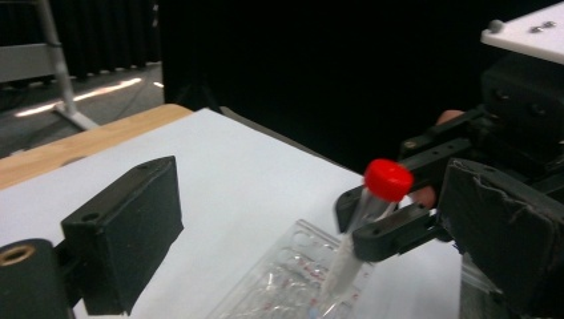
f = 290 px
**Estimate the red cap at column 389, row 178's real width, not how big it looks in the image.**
about 2.1 centimeters

